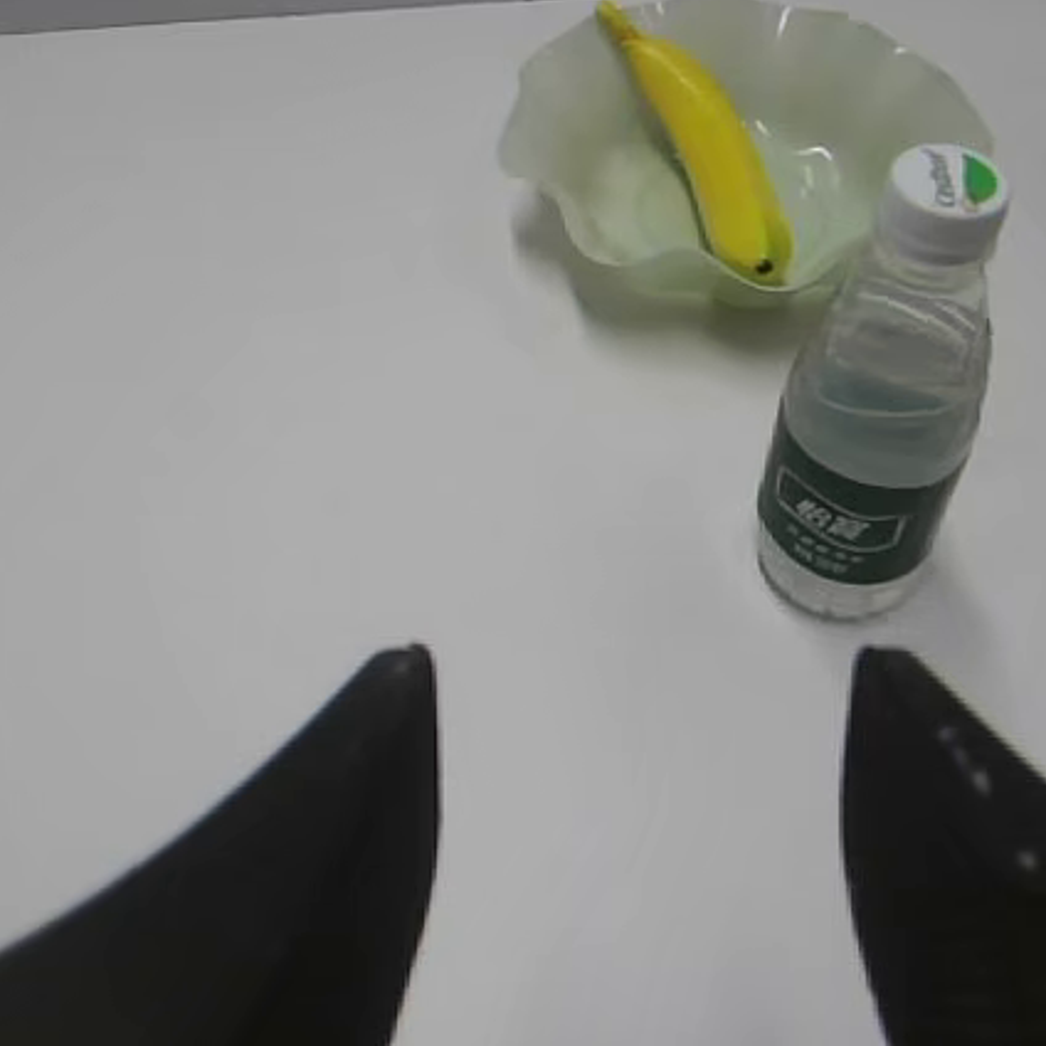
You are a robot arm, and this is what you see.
Estimate the bottle's real width, not how big it looks in the image. In inches, please.
2.1 inches.
Estimate the white cap's real width, not how big it looks in the image. In inches, please.
1.2 inches.
Is the bottle nearer to the camera than the banana, or the other way round?
The bottle.
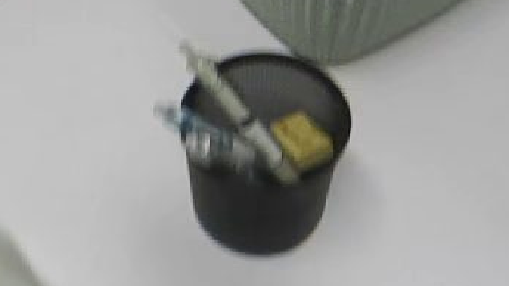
Estimate the yellow eraser at (306, 142)'s real width, not how big it looks in the image. In inches, please.
0.9 inches.
